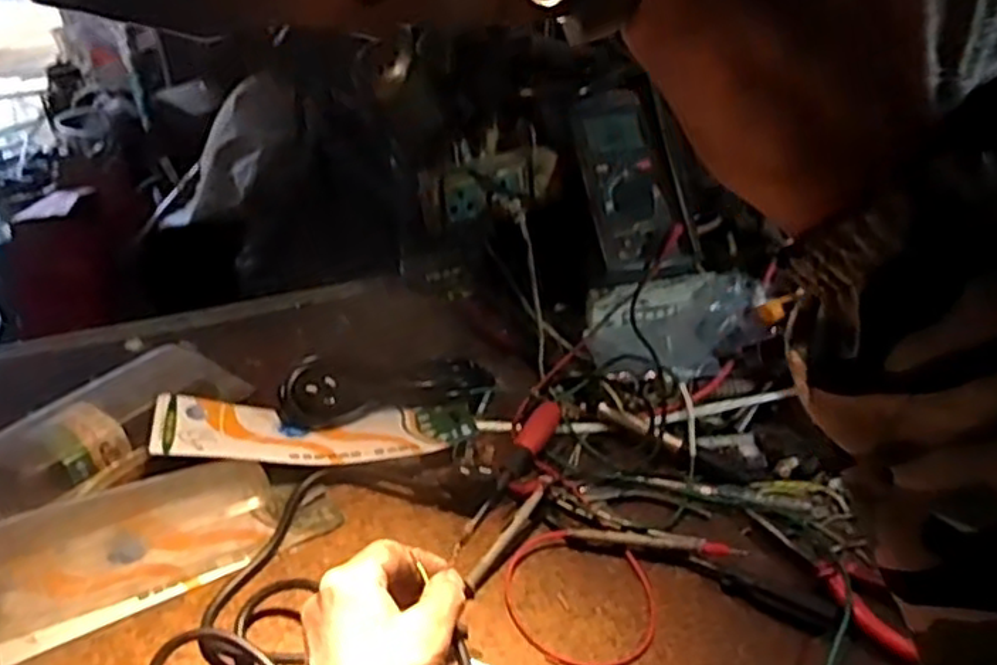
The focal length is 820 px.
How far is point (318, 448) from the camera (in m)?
0.64
